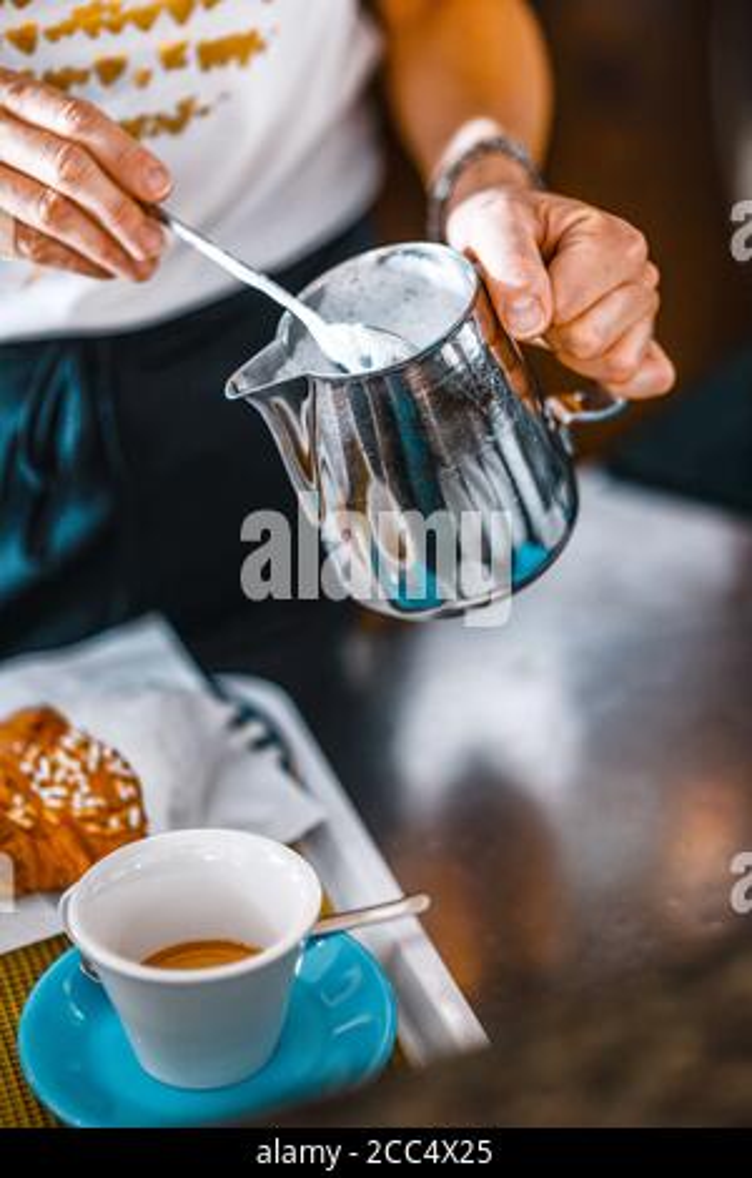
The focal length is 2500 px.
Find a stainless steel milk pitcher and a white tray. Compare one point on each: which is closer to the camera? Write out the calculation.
Stainless steel milk pitcher: at (419, 439), depth ≈ 88.0 cm
White tray: at (369, 883), depth ≈ 101.2 cm
Depths: 88.0 < 101.2
Closer to the camera: stainless steel milk pitcher
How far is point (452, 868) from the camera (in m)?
1.036
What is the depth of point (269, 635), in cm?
122.3
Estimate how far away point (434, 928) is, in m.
0.993
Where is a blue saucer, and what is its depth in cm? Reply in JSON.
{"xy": [129, 1096], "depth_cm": 85.7}
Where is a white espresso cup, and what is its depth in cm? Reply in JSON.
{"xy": [196, 911], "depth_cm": 87.4}
